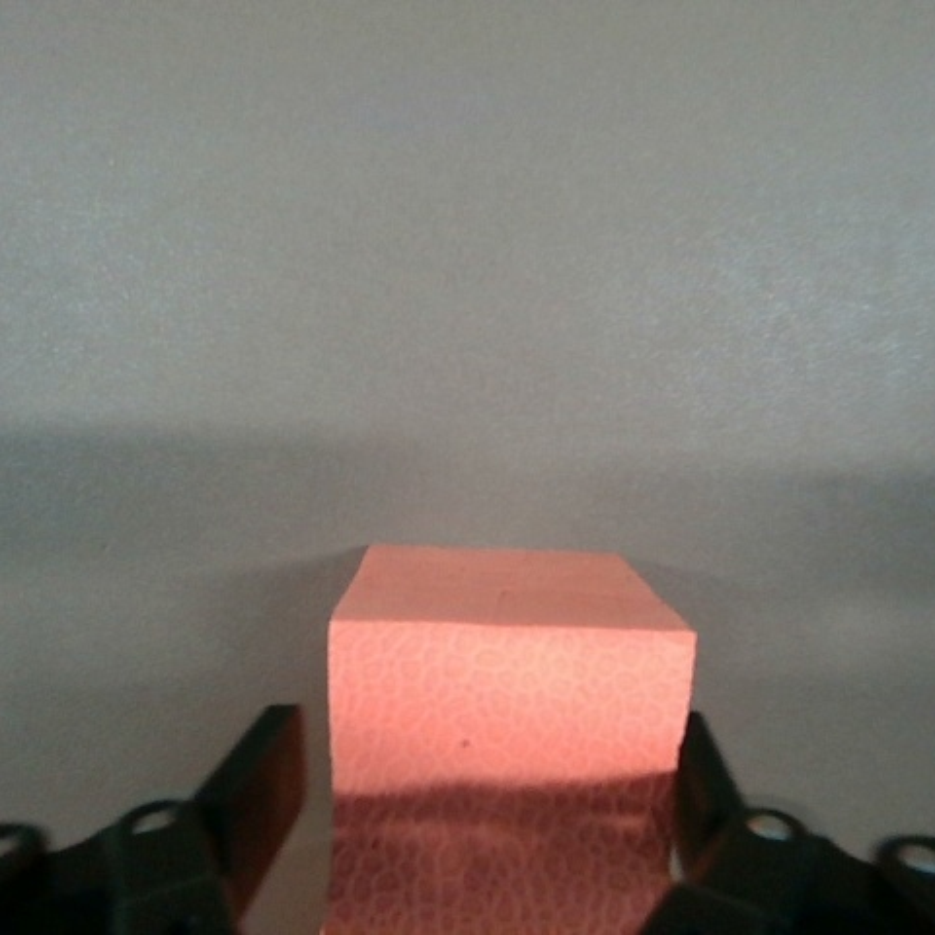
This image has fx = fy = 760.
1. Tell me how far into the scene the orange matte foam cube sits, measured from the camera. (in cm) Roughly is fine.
12
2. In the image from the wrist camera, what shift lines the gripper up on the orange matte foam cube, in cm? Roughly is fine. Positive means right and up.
[1, 3]
